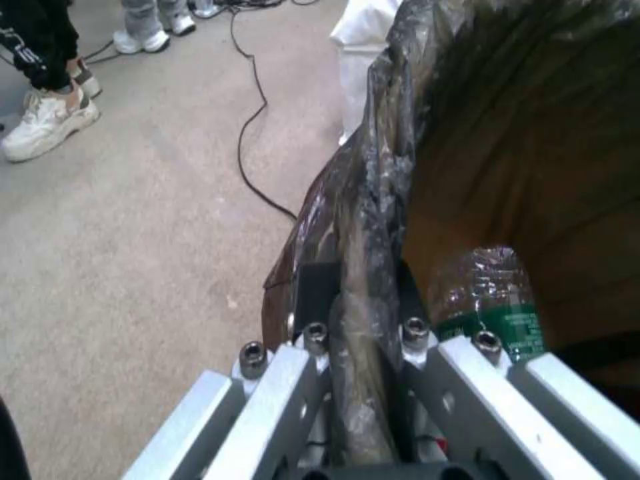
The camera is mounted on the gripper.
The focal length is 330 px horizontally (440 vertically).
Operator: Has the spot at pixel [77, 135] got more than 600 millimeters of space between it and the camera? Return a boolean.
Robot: true
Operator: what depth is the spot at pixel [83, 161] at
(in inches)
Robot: roughly 39.7 inches
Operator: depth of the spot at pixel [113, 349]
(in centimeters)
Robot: roughly 61.9 centimeters
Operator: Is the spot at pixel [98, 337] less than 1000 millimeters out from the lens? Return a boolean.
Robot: true
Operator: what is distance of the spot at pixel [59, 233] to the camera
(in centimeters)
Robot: roughly 82.1 centimeters
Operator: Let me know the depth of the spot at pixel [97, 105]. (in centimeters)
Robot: roughly 122.0 centimeters
